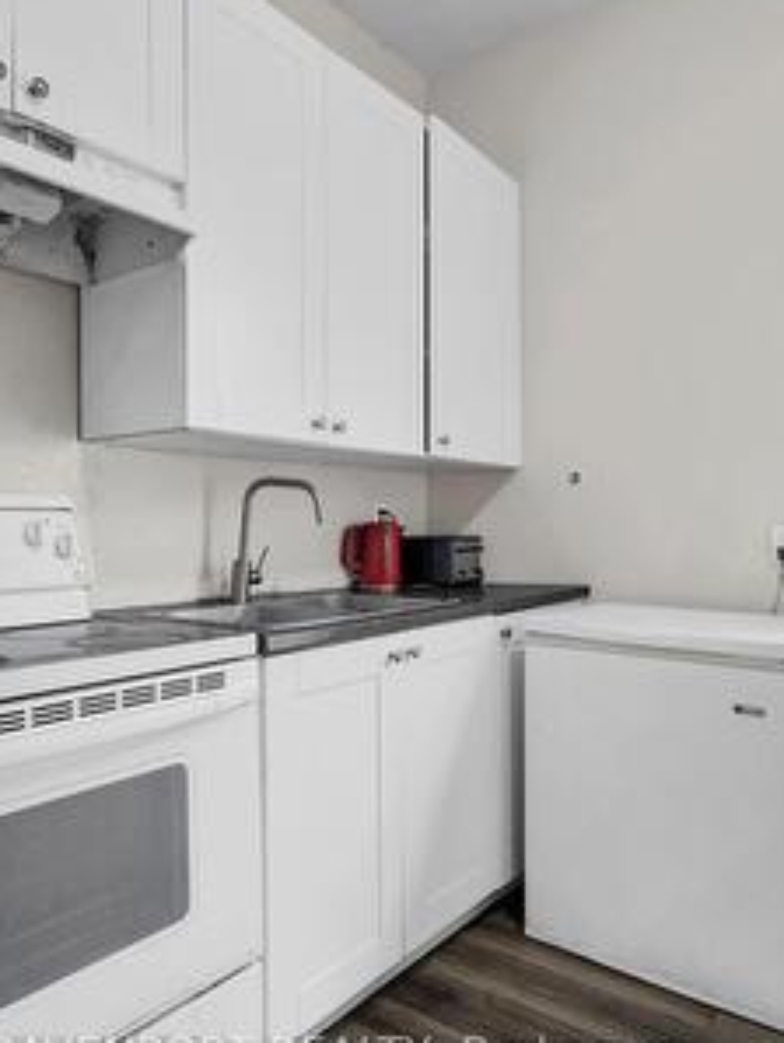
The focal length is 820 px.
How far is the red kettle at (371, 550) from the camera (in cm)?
262.5
